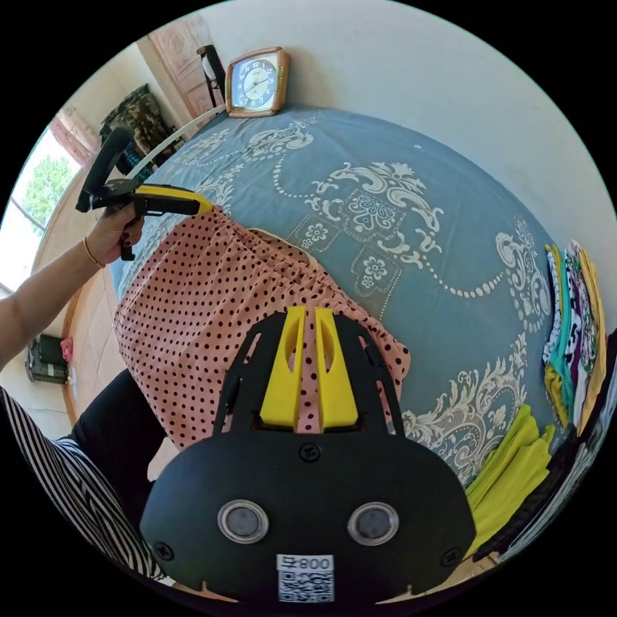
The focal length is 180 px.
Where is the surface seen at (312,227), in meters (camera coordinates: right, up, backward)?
(0.008, 0.158, -0.303)

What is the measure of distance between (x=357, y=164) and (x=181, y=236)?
1.380 feet

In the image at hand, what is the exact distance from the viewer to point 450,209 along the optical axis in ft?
0.91

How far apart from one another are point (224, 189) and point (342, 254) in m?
0.36

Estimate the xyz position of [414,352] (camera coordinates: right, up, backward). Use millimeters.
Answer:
(153, -54, -231)

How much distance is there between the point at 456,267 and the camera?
0.826 ft

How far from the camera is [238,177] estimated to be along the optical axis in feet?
1.23

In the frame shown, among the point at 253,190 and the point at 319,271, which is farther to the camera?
the point at 253,190

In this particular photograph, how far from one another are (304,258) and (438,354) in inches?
10.09

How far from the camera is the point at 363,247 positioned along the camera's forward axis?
281 millimetres

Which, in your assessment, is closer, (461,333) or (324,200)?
(461,333)

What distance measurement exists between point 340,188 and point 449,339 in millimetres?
350

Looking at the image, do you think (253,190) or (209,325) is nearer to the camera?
(209,325)

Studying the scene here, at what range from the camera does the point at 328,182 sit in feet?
1.08

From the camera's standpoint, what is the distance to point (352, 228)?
11.53 inches

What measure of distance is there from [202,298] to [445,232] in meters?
0.47

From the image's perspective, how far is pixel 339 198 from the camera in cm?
31.4

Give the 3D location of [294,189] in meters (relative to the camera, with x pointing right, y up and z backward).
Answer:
(-0.031, 0.270, -0.334)

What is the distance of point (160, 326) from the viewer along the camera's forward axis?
265 millimetres

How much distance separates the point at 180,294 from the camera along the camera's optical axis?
0.28 meters

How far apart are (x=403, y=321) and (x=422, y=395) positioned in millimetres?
114
